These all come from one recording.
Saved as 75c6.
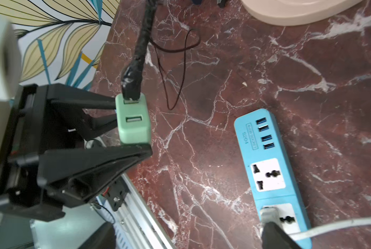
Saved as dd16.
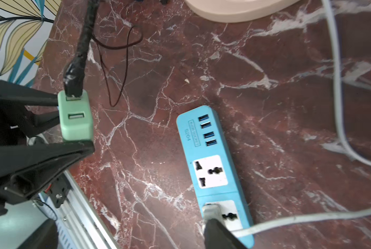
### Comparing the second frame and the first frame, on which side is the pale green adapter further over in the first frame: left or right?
Right.

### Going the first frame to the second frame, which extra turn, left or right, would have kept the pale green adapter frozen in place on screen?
Left.

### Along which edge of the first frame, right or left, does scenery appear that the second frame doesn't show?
Left.

